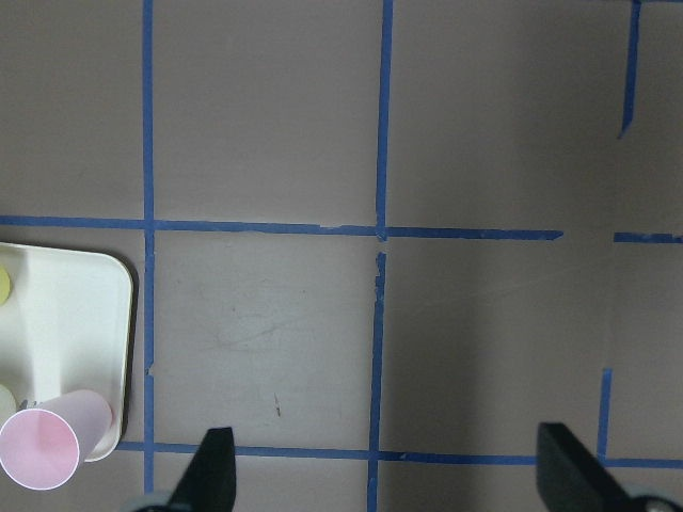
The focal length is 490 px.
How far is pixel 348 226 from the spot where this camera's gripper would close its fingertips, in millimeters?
360

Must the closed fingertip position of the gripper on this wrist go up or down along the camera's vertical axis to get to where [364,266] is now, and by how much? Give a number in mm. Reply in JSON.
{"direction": "up", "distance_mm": 49}

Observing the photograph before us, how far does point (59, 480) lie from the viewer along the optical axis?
1.483 feet

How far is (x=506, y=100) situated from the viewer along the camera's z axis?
0.50 m

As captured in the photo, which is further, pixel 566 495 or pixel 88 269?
pixel 88 269

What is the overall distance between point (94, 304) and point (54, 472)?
16.2 centimetres

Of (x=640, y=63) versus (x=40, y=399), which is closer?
(x=640, y=63)

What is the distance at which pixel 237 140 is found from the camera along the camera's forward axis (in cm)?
50.3

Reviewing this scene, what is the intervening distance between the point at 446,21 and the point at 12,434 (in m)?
0.57

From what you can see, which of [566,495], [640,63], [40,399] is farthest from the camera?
[40,399]

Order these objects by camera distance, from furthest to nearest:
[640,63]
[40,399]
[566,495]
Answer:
[40,399] > [640,63] > [566,495]

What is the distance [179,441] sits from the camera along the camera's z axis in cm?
53.0

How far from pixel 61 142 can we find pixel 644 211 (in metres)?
0.60

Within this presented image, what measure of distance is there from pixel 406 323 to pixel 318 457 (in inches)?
6.76

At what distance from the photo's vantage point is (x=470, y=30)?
49.0cm

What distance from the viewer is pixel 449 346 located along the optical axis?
20.37 inches

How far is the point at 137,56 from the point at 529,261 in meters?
0.45

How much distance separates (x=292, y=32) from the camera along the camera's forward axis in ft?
1.62

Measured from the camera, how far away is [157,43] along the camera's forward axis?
49.6 cm

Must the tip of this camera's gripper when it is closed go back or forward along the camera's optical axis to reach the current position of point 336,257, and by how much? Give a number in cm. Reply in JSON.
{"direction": "forward", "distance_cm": 35.1}

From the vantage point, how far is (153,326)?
0.52m

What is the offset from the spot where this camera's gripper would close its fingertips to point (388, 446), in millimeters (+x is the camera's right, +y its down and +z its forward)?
(35, 143, 367)

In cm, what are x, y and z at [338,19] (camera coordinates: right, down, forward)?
(-0.6, -23.7, 49.1)

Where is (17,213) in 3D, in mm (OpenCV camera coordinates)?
(-339, -46, 512)

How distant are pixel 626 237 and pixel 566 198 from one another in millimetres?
75

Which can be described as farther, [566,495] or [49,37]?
[49,37]

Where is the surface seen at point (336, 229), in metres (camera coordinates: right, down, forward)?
(-0.008, -0.029, 0.509)
